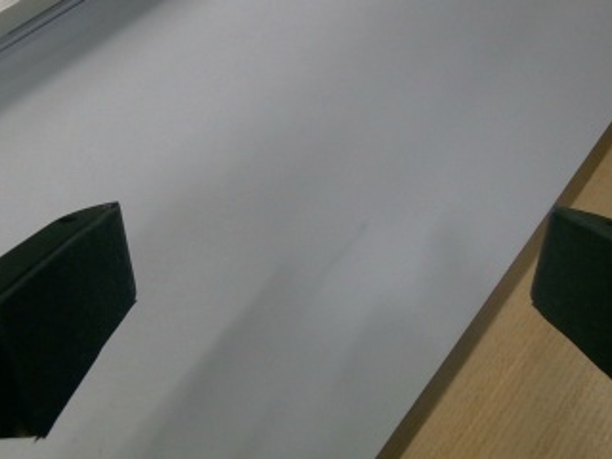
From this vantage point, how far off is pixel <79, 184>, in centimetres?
16 cm

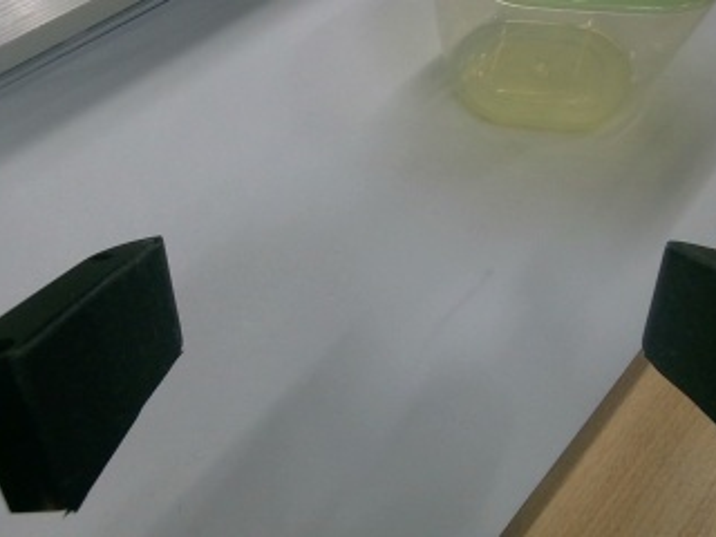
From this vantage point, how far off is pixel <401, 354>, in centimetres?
13 cm

